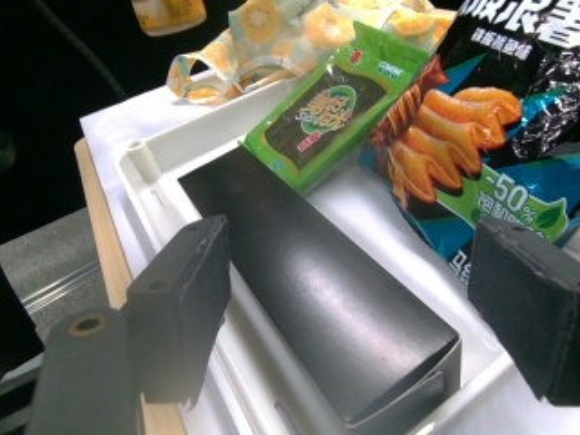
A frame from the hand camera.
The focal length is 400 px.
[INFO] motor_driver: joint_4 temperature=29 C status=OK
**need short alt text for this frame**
Gripper above black box in white tray

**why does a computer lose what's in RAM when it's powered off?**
RAM is volatile, so it needs constant power to hold its data.

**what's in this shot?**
A gripper's two dark jaws are over a white tray holding a long black box, with a green snack packet and other colorful snack bags around it.

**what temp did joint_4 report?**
29 C

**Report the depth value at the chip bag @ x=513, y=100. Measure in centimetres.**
16.4 cm

